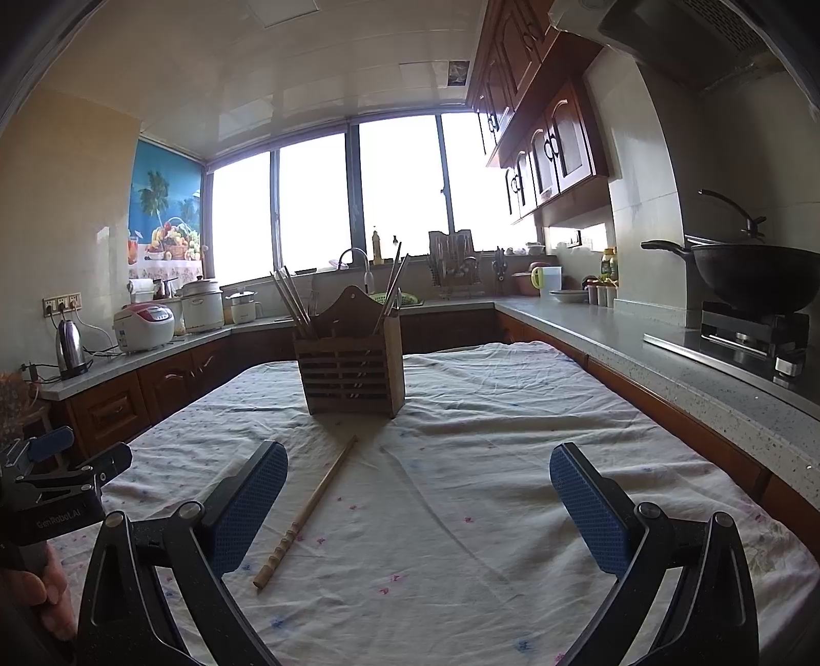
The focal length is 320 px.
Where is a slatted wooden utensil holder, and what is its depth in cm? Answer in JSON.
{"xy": [351, 368], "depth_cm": 42.9}
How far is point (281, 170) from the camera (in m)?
2.045
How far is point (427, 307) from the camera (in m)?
1.477
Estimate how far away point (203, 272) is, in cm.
214.1
